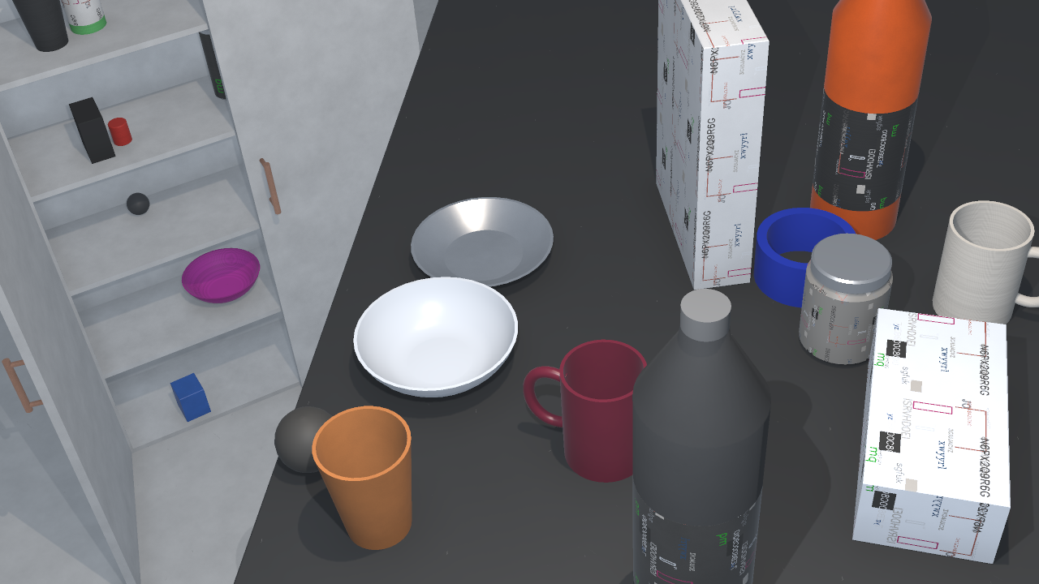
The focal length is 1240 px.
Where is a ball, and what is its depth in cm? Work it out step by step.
Location: (299, 437)
Edges: (292, 469), (308, 406)
Apparent size = √((308 − 292)² + (469 − 406)²) = 65 px
Physical size ≈ 5.4 cm
Depth = focal length × physical size ÷ apparent size = 1240 × 5.4 ÷ 65 = 103.0 cm
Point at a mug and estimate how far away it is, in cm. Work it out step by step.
Location: (592, 419)
Edges: (572, 470), (589, 341)
Apparent size = √((589 − 572)² + (470 − 341)²) = 130 px
Physical size ≈ 11.1 cm
Depth = focal length × physical size ÷ apparent size = 1240 × 11.1 ÷ 130 = 105.9 cm
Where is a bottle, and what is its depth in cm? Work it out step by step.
Location: (698, 453)
Edges: (632, 436), (767, 436)
Apparent size = 767 − 632 = 135 px
Physical size ≈ 8.5 cm
Depth = focal length × physical size ÷ apparent size = 1240 × 8.5 ÷ 135 = 78.1 cm
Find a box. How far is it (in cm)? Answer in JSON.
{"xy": [710, 133], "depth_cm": 109.5}
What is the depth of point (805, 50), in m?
1.53
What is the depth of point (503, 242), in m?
1.28
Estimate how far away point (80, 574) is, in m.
2.14
